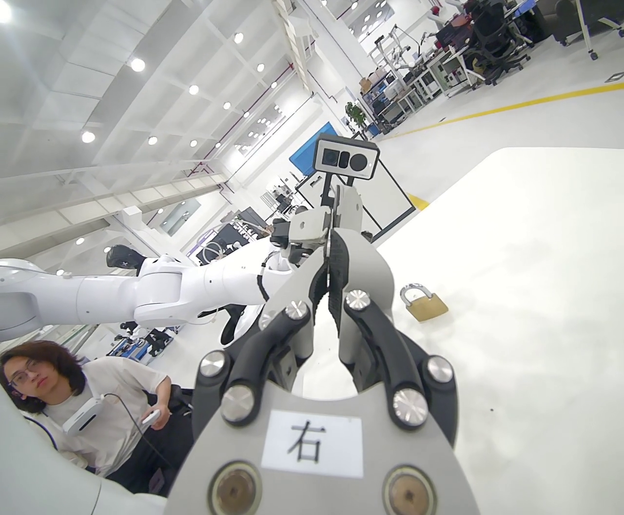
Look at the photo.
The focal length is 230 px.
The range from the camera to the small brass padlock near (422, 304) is 0.3 metres.
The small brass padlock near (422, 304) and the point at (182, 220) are 6.5 metres apart.
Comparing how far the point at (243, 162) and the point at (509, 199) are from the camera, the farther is the point at (243, 162).
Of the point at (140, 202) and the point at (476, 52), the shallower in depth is the point at (476, 52).
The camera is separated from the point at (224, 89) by 4.5 metres.
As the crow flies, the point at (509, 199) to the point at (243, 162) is 6.1 metres.
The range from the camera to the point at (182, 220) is 5.8 metres.
